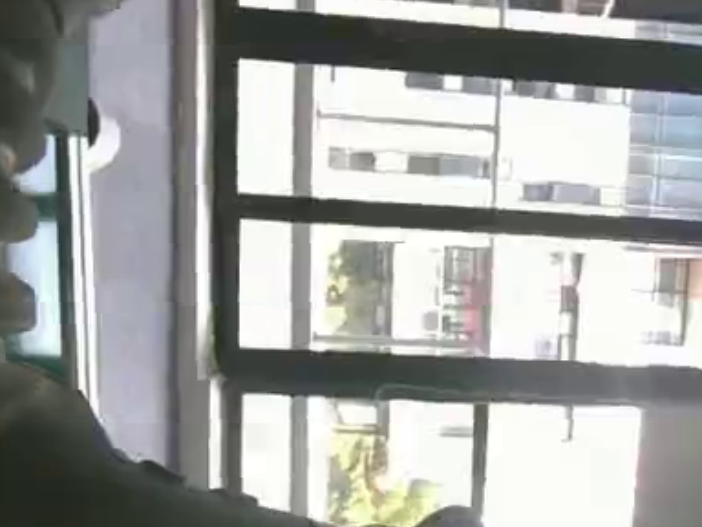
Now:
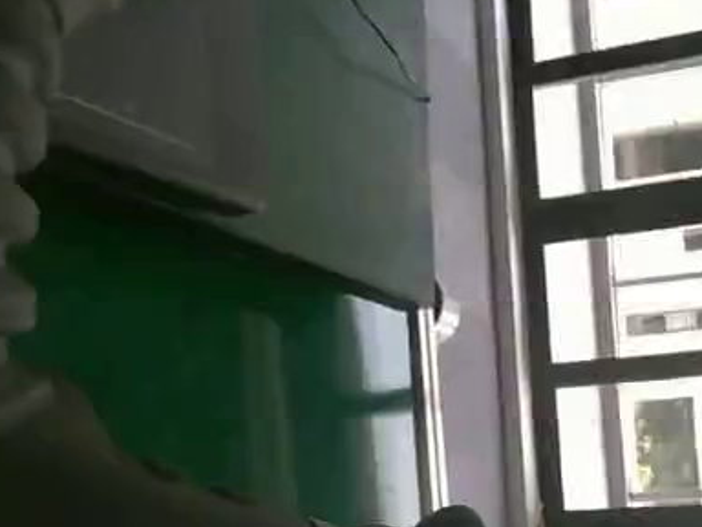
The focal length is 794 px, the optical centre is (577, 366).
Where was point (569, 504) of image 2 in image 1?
[245, 340]
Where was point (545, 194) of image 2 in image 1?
[245, 2]
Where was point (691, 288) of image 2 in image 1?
[401, 132]
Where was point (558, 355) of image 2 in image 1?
[245, 184]
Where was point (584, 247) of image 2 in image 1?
[286, 68]
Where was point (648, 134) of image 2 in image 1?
out of view
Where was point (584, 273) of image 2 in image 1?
[286, 98]
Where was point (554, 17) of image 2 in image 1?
out of view
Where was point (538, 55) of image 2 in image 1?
out of view
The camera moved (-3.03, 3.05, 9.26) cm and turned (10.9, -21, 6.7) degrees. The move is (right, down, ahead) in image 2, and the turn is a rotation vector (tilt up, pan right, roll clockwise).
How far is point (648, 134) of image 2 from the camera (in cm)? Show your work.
Match in image 1: out of view, so can't triangulate
Estimated depth ≈ 271.0 cm
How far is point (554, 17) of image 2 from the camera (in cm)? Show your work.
Match in image 1: out of view, so can't triangulate
Estimated depth ≈ 283.8 cm
